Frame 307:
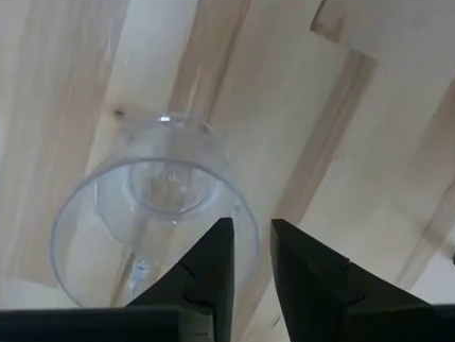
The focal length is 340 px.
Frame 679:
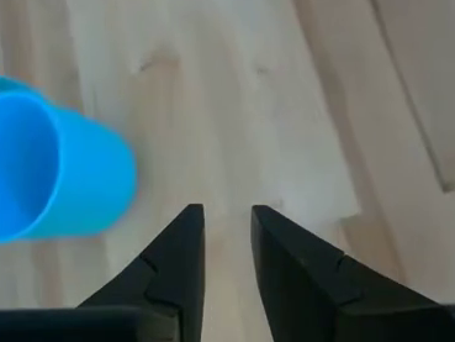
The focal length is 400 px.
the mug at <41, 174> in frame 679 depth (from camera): 11 in.
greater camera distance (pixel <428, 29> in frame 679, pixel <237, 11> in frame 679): Pixel <237, 11> in frame 679.
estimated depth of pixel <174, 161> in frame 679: 11 in.
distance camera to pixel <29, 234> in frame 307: 8 in.
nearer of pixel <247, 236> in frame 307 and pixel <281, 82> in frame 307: Pixel <281, 82> in frame 307.
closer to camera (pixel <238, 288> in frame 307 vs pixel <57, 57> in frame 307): Pixel <57, 57> in frame 307.
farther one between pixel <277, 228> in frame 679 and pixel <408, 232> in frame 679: Pixel <408, 232> in frame 679.
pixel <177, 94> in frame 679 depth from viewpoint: 11 in.
